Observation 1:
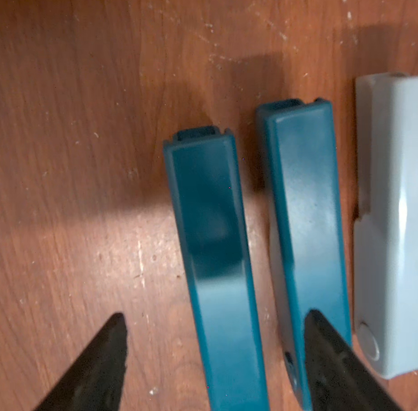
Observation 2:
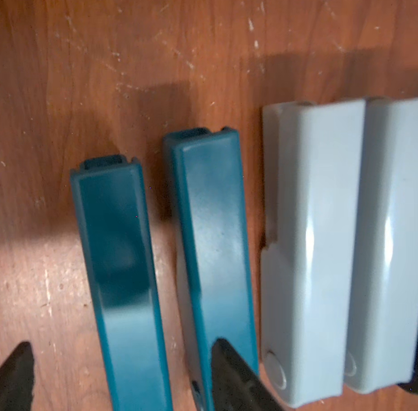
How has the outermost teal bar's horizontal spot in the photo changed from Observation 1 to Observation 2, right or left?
left
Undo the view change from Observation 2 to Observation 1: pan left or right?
right
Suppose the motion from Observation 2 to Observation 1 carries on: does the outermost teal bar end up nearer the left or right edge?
right
